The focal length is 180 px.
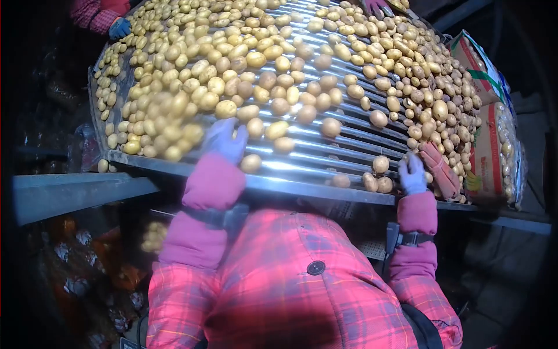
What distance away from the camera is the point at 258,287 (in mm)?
162

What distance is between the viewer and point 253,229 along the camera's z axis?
0.354 meters

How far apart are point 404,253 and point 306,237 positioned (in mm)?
240

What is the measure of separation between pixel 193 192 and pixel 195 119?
0.215 m

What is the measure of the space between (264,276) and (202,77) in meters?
0.436

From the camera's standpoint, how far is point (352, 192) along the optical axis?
37.5cm

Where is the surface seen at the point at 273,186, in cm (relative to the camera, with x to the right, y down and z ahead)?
(-2.5, 2.6, 36.2)

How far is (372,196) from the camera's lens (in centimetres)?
37.7

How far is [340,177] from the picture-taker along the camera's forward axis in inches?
15.51

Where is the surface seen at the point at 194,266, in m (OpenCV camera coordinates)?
(-0.136, 0.139, 0.217)

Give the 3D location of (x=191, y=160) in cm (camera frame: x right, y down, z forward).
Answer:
(-21.3, -2.9, 36.7)

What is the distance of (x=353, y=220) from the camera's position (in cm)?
100.9

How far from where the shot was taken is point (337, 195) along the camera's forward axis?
0.372 m

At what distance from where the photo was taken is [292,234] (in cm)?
24.0

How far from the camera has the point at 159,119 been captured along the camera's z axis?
0.334 metres
